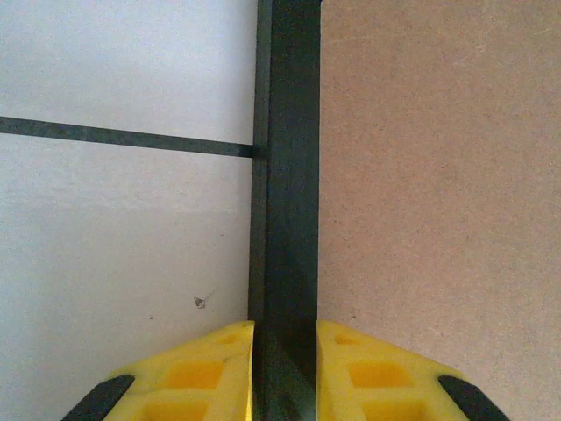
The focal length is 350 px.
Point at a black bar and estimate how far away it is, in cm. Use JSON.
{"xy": [285, 184], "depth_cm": 8.9}
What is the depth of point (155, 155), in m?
0.093
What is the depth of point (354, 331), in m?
0.083
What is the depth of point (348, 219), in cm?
10.8
